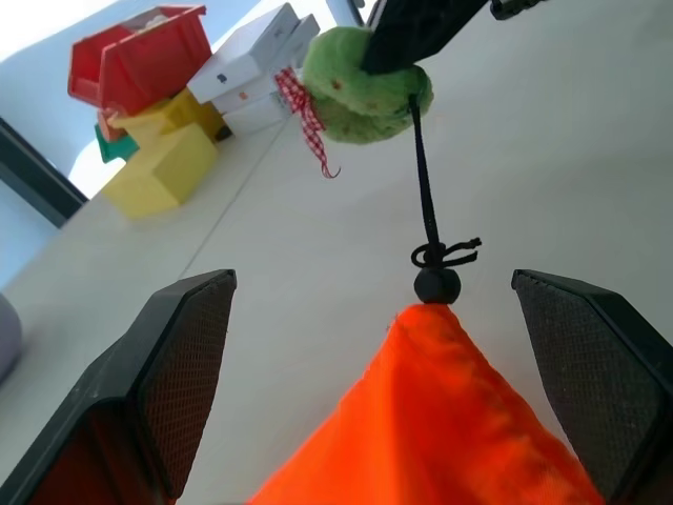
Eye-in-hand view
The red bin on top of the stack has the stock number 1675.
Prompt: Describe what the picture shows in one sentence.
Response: A wrist camera looks over a pale tabletop at bright orange fabric with a black cord between two black gripper fingers, with a green plush object and a stack of colourful bins and white boxes beyond.

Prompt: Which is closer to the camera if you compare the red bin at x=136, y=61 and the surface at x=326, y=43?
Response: The surface at x=326, y=43, it seems.

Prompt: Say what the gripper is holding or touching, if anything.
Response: Possibly the orange fabric; contact isn't clear

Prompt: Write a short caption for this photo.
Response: Orange drawstring pouch between gripper fingers

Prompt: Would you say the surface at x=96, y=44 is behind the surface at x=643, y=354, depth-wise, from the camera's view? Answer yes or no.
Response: Yes

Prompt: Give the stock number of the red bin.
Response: The red bin's stock number is 1675.

